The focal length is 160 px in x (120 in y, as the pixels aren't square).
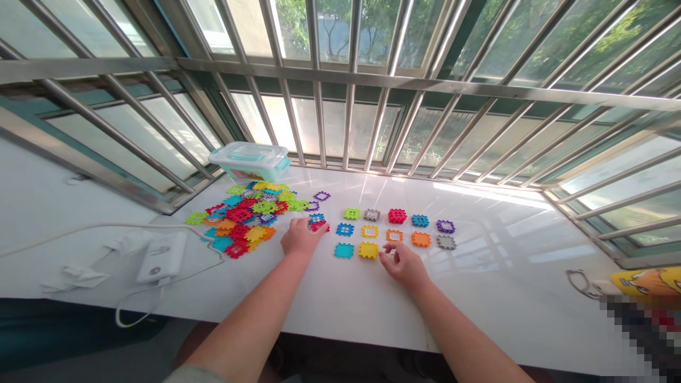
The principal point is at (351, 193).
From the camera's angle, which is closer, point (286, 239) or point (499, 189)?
point (286, 239)

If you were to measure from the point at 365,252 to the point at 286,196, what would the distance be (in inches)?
14.74

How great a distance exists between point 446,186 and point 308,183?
65.5cm

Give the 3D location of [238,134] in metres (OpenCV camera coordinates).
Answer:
(-0.508, -0.356, 0.743)

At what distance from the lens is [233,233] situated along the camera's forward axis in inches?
19.03

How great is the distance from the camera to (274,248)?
470 millimetres

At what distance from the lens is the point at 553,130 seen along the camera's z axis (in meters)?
0.71

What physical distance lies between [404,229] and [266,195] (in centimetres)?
50.3

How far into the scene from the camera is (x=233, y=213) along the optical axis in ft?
1.71

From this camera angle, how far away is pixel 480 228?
1.11m

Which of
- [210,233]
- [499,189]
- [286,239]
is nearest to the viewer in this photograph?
[286,239]

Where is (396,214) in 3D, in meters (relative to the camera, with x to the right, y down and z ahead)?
(0.149, 0.089, 0.540)

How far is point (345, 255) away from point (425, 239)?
24.9 cm

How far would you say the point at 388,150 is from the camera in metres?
0.71

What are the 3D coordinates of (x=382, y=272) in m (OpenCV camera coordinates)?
(0.083, 0.277, 0.442)

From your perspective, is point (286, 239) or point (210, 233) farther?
point (210, 233)

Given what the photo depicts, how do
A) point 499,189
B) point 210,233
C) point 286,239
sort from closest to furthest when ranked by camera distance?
point 286,239, point 210,233, point 499,189

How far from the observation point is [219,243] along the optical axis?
0.47 metres

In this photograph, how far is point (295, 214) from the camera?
21.90 inches

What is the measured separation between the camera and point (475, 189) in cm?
78.6

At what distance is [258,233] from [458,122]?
0.87 m

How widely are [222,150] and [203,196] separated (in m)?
0.24
